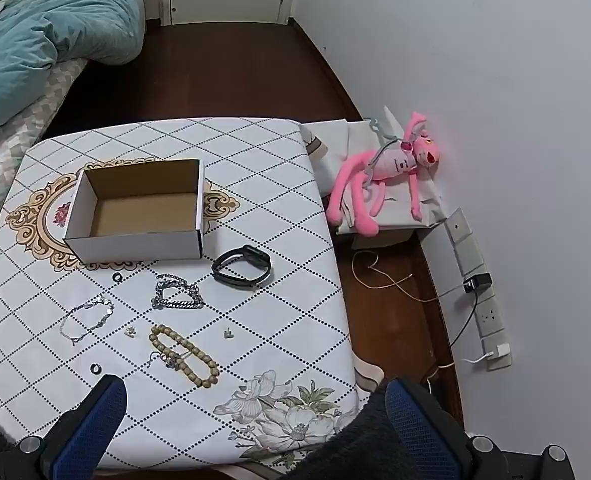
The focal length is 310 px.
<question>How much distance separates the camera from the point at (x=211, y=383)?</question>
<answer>roughly 31.9cm</answer>
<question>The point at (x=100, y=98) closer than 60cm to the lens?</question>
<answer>no</answer>
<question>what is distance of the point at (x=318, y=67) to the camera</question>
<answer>roughly 162.5cm</answer>
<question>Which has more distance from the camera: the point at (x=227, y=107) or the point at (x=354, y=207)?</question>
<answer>the point at (x=227, y=107)</answer>
